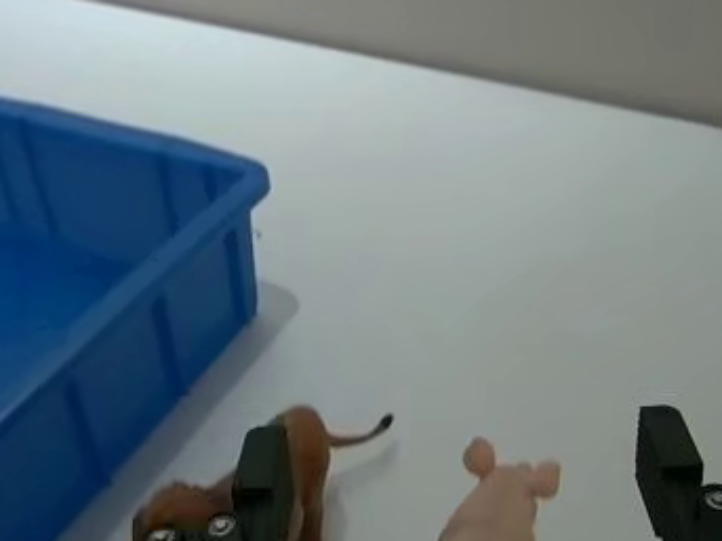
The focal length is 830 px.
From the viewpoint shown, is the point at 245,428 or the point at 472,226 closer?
the point at 245,428

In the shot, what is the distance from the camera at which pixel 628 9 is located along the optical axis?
1.645ft

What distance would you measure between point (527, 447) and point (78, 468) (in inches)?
6.31

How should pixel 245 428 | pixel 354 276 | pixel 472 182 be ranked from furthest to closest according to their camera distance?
1. pixel 472 182
2. pixel 354 276
3. pixel 245 428

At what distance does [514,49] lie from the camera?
554 millimetres

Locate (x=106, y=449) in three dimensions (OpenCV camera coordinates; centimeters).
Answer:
(-8.8, 6.2, 30.3)

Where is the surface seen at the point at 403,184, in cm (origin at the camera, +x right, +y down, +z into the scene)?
(2.4, -4.9, 46.7)

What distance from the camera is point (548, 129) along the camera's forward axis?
51.0 centimetres

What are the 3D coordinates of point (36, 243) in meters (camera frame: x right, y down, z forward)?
(-0.156, -0.014, 0.418)

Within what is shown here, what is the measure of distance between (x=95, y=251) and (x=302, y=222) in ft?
0.33

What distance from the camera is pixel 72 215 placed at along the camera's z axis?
403 millimetres

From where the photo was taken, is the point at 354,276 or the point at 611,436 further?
the point at 354,276

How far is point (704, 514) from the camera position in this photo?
0.14 m

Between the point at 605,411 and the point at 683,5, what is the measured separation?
28.6cm

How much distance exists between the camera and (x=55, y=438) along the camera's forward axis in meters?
0.27

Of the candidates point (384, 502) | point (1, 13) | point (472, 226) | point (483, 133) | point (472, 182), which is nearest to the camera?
point (384, 502)

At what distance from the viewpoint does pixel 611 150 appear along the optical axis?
1.601ft

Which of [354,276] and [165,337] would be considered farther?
[354,276]

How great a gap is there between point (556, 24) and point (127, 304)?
14.44 inches

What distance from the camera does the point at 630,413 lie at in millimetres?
329

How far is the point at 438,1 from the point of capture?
56.0 centimetres

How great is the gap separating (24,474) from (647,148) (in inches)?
15.01

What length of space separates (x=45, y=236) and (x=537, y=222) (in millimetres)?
247
